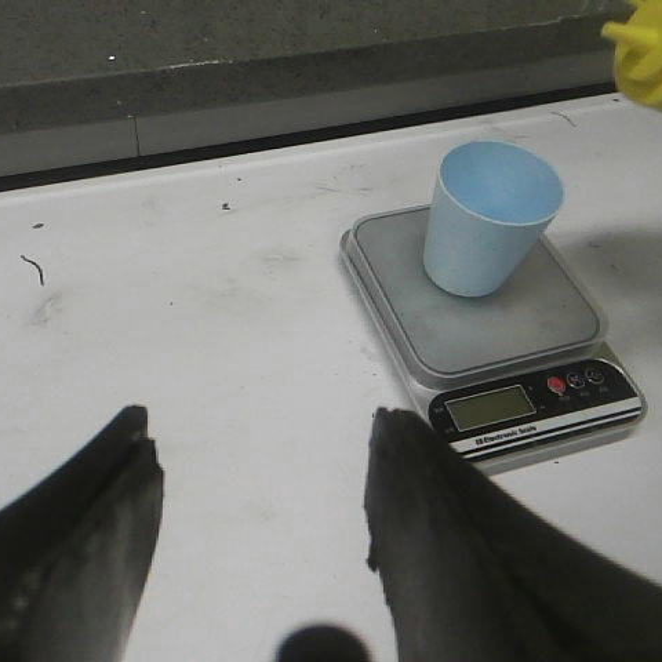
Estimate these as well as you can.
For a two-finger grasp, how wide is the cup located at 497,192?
7.1 cm
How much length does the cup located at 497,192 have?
9.9 cm
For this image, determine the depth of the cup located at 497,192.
44.6 cm
